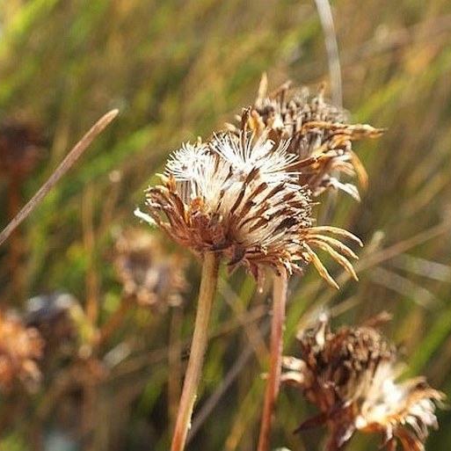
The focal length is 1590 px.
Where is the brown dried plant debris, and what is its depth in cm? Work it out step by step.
Position in the image: (244, 205)
Opposite edges: (163, 171), (355, 254)
Apparent size = √((355 - 163)² + (254 - 171)²) = 209 px
Real size ≈ 2.5 cm
Depth = focal length × real size / apparent size = 1590 × 2.5 / 209 = 19.0 cm
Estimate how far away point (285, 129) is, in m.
0.213
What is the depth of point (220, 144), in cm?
19.5
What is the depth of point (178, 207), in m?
0.190
